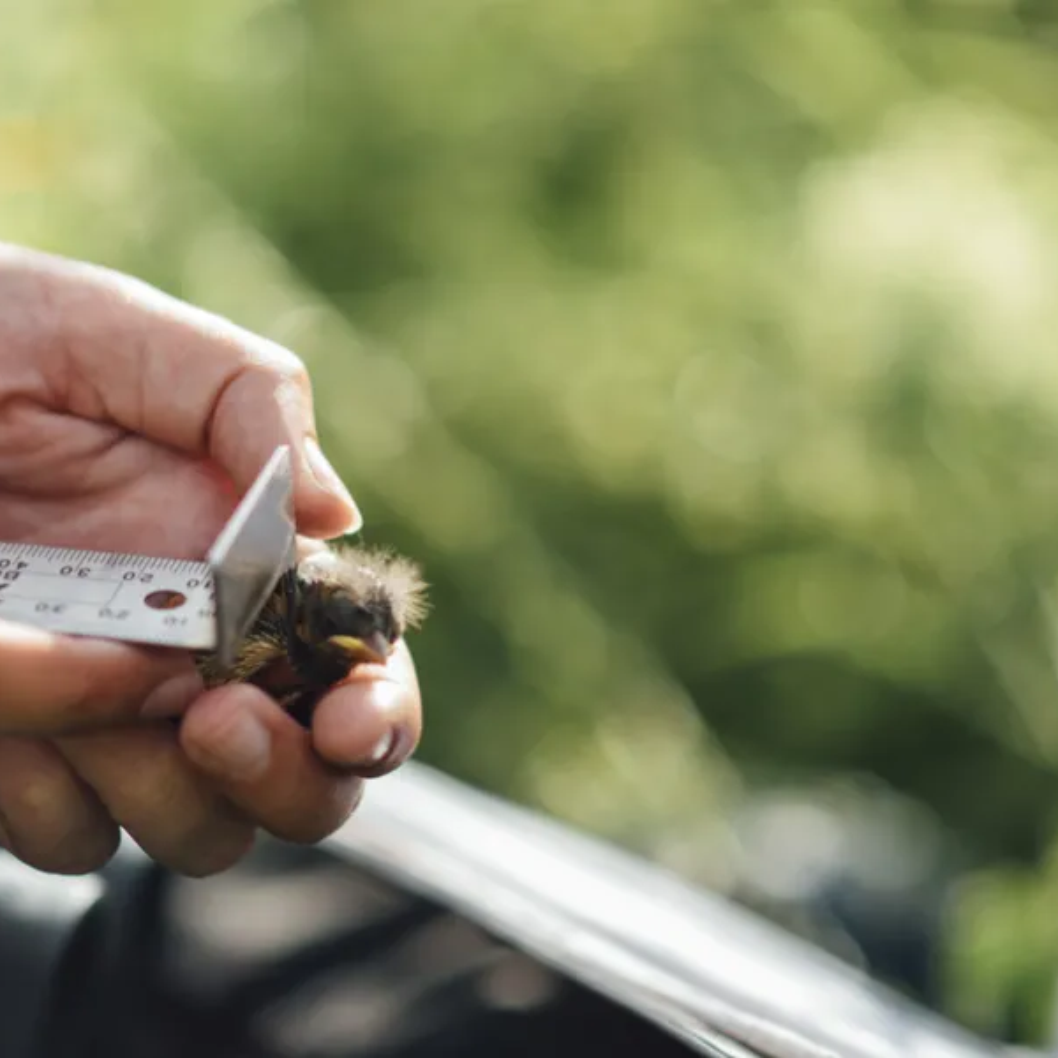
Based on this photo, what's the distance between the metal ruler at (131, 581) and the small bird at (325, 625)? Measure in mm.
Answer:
Around 32 mm.
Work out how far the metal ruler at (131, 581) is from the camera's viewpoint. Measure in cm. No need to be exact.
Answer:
Around 37 cm.
